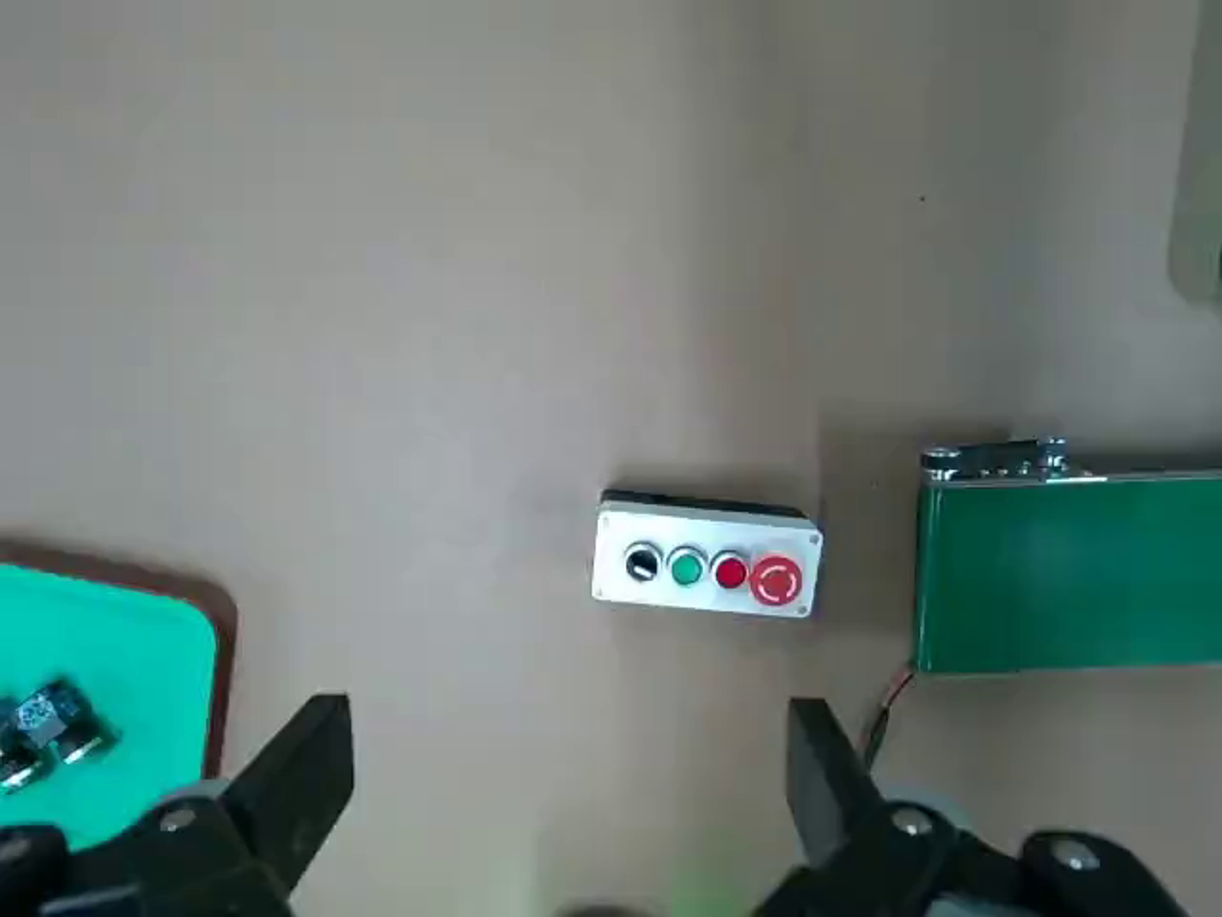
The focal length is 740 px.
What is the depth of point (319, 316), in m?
0.588
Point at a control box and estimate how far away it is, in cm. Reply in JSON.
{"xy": [707, 558], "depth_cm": 55.7}
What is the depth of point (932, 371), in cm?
59.8
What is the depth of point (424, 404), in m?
0.603
